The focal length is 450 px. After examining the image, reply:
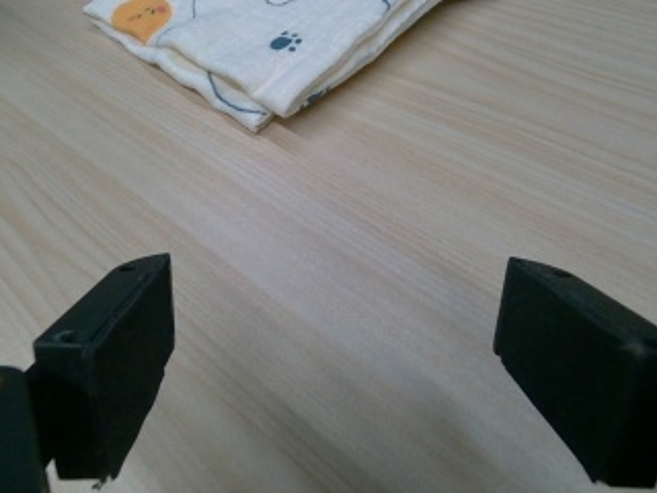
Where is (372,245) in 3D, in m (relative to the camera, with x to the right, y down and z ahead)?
(0.015, 0.000, 0.154)

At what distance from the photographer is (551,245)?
6.02 inches

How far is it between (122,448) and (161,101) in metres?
0.170

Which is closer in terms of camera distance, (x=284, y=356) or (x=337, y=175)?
(x=284, y=356)

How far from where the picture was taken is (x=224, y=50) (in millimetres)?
195

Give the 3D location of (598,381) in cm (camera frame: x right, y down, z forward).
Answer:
(4.1, 2.1, 7.2)

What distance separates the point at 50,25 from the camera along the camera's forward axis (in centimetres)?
23.8

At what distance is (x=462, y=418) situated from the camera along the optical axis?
0.124m

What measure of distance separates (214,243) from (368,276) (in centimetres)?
5.5

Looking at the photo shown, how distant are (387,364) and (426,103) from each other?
0.115m

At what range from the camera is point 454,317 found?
0.458 ft

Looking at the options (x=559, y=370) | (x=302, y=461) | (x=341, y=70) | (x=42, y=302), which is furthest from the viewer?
(x=341, y=70)

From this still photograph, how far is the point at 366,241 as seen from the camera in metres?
0.155

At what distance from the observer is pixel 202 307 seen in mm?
142

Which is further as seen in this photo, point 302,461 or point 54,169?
point 54,169

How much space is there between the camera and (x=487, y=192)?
16.6cm

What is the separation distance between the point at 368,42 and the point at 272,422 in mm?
157
